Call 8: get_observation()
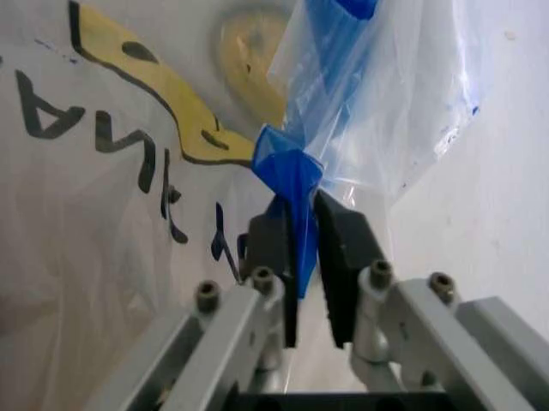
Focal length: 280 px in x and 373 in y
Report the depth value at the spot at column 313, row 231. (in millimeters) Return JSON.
{"estimate_mm": 112}

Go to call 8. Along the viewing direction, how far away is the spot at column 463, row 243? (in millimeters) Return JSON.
{"estimate_mm": 248}

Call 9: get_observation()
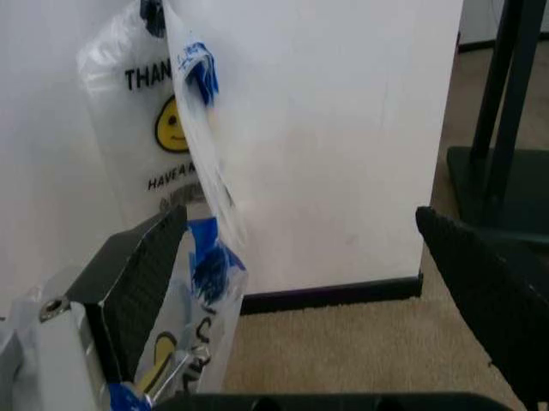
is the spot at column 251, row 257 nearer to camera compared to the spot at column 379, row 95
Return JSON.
{"estimate": false}

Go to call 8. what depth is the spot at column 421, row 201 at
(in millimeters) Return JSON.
{"estimate_mm": 256}

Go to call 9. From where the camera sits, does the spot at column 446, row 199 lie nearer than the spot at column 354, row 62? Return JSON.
{"estimate": false}

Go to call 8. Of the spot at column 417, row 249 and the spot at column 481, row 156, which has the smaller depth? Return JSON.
{"estimate": "spot at column 481, row 156"}

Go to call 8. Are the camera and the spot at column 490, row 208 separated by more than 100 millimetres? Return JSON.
{"estimate": true}

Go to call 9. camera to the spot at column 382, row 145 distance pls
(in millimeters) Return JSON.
{"estimate_mm": 567}

